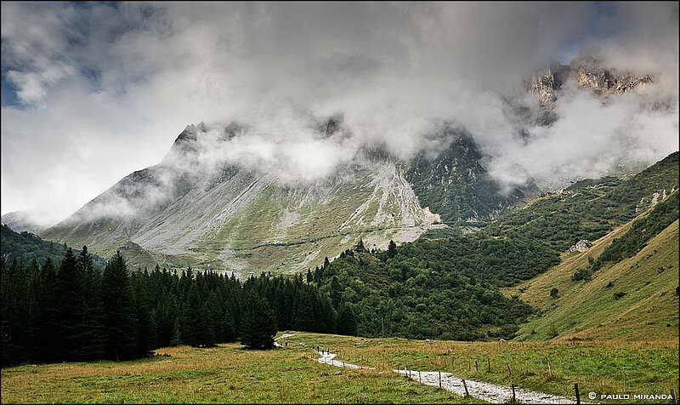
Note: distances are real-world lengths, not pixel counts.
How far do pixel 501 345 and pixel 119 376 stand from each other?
195 feet

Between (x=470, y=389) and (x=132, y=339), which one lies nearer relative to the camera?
(x=470, y=389)

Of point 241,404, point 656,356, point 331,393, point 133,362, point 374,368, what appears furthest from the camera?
point 133,362

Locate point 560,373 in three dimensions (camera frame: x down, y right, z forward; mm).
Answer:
(14953, 19257, 33969)

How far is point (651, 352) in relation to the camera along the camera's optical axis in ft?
129

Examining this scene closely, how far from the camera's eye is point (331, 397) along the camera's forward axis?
27.5m

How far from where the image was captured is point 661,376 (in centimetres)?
2872

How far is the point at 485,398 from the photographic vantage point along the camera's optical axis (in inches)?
1078

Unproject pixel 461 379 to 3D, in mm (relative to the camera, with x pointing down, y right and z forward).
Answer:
(17266, 11801, 37906)

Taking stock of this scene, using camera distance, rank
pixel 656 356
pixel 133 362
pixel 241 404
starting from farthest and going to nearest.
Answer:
pixel 133 362
pixel 656 356
pixel 241 404

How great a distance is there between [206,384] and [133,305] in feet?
129

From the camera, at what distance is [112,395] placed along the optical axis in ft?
96.3

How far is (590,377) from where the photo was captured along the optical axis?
103 feet

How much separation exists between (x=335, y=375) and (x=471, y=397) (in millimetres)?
16136

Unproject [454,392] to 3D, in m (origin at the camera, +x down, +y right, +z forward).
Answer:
(14.68, 8.83, 30.06)

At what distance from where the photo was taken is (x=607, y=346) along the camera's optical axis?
164 ft

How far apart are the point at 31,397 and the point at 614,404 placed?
39.2 meters

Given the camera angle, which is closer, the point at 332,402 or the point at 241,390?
the point at 332,402

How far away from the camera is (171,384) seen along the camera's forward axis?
118 feet

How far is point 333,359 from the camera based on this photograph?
6375 cm

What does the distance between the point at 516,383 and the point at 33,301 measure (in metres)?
68.7

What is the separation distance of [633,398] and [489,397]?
28.4ft
